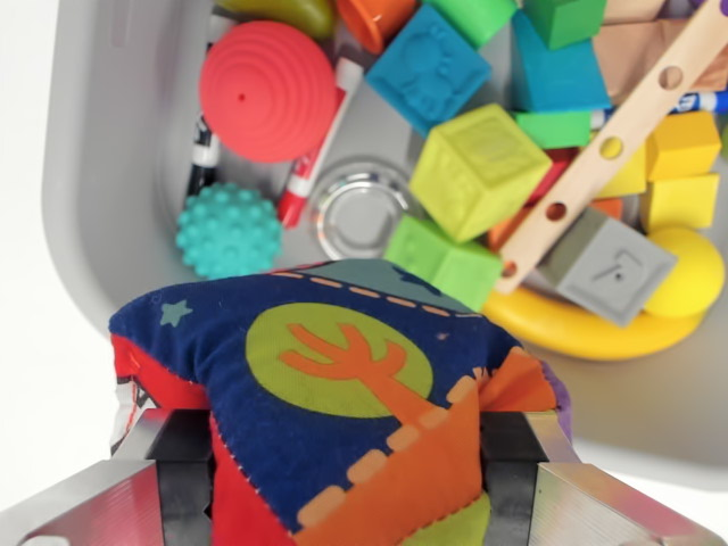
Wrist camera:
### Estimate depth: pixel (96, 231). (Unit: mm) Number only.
321

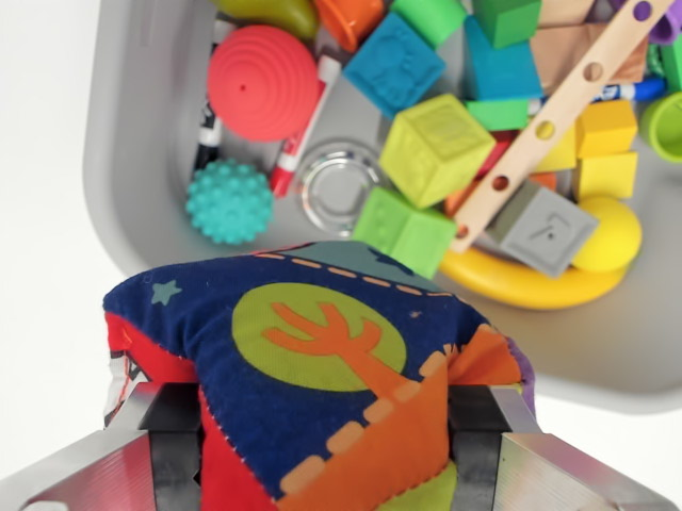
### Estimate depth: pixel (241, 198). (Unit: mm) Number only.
410

